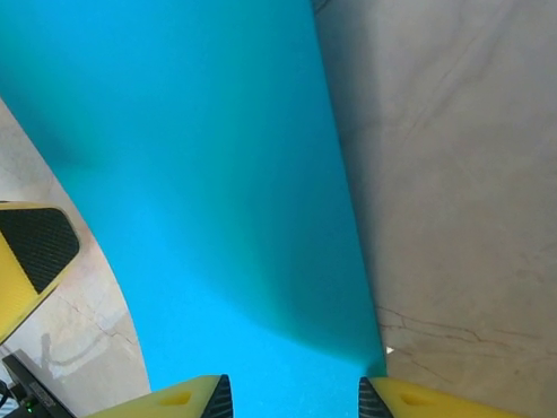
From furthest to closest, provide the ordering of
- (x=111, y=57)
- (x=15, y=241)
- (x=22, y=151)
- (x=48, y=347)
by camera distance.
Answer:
(x=48, y=347), (x=22, y=151), (x=15, y=241), (x=111, y=57)

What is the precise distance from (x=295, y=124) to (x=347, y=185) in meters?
0.01

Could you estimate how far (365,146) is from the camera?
68 mm

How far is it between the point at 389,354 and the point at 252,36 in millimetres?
61

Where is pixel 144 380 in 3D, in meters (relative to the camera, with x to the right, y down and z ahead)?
(-0.059, 0.075, 0.191)

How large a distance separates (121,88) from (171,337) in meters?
0.08

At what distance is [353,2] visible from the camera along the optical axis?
61mm

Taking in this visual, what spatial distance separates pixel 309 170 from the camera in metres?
0.08

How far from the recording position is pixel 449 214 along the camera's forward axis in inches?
2.47

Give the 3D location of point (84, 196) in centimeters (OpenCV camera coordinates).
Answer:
(-6.3, -0.4, 14.5)

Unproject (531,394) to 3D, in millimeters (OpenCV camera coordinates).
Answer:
(39, 28, 65)

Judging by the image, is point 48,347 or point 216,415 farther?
point 48,347

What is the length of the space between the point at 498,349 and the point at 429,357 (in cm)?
1.3

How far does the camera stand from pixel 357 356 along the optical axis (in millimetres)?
86

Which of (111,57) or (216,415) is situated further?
(111,57)

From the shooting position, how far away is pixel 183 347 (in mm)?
141

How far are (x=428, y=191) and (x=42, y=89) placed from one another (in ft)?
0.40

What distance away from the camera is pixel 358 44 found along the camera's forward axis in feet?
0.20

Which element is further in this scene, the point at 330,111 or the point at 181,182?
the point at 181,182

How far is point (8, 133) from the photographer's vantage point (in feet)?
0.58

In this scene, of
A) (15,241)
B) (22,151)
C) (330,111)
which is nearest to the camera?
(330,111)

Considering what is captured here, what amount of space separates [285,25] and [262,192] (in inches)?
1.19

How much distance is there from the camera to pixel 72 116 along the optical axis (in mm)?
128
